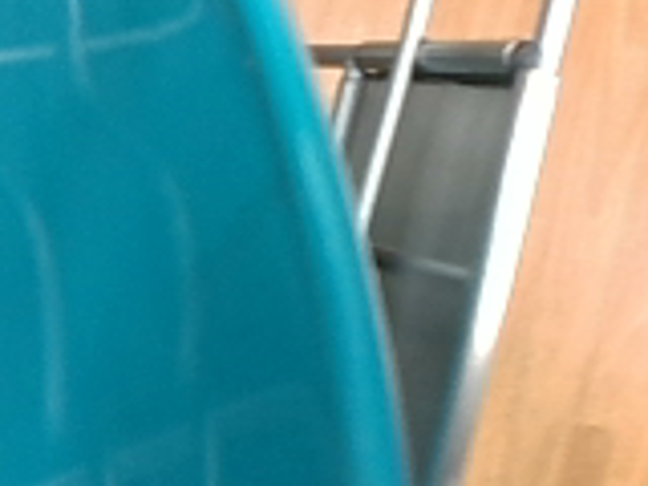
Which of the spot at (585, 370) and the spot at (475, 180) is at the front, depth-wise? spot at (475, 180)
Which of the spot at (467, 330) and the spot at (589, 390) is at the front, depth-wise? spot at (467, 330)
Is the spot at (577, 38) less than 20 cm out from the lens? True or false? False.
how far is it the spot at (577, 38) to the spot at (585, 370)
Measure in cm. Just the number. 9.6
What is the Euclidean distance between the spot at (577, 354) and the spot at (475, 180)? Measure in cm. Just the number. 16.9
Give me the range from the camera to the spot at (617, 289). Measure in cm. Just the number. 36.6
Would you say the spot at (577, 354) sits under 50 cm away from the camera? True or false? True.
